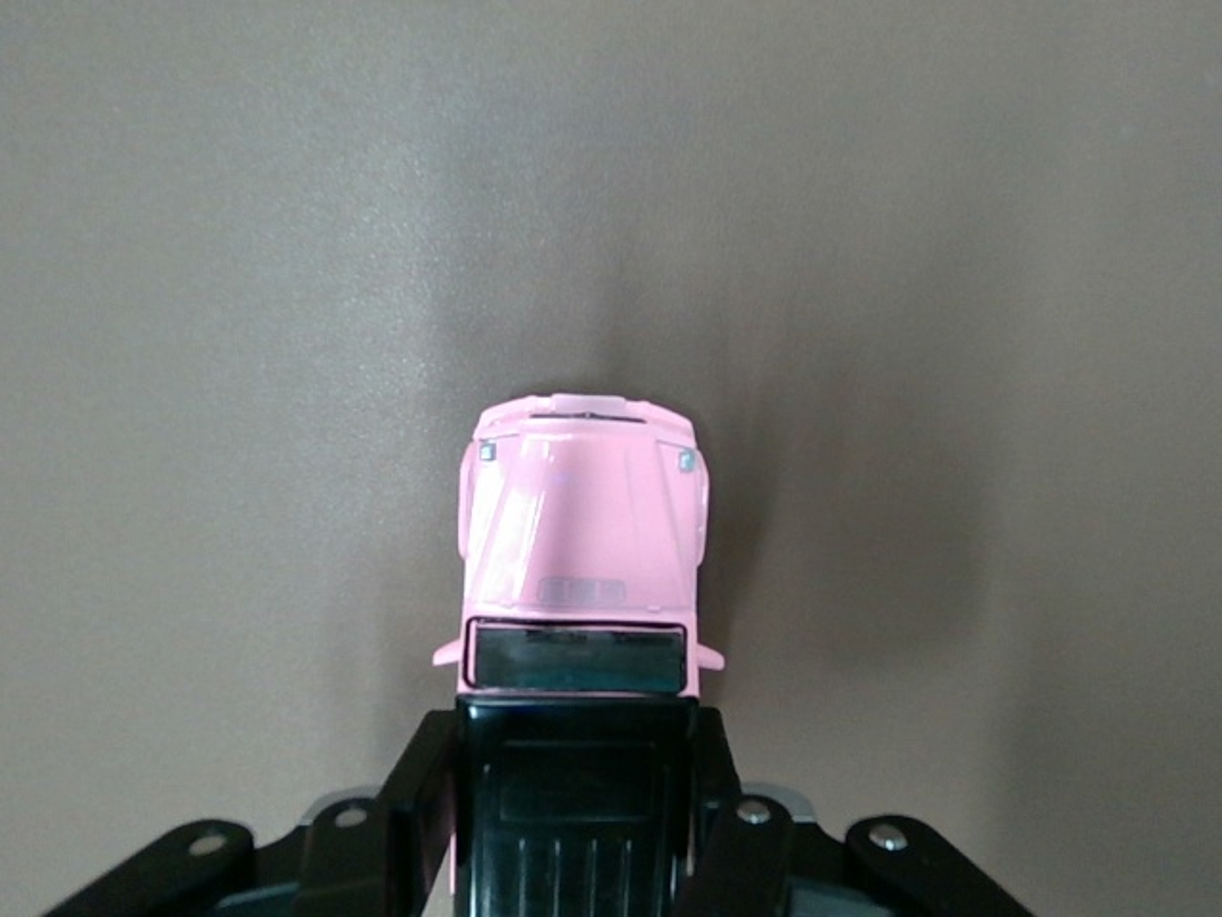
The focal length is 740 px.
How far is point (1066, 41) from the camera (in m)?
0.166
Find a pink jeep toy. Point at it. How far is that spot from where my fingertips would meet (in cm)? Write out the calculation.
Where the fingertips would meet: pixel (570, 747), depth ≈ 16.4 cm
Pink jeep toy: pixel (583, 491), depth ≈ 13.9 cm
Ahead = object depth − fingertip depth = 13.9 − 16.4 = -2.5 cm
Right of the fingertips ≈ 0.4 cm
Down from the fingertips ≈ -5.8 cm
Distance = √(ahead² + right² + down²) = √((-2.5)² + 0.4² + (-5.8)²) = 6.3 cm
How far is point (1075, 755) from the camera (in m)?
0.190
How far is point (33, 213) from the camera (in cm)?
15.8
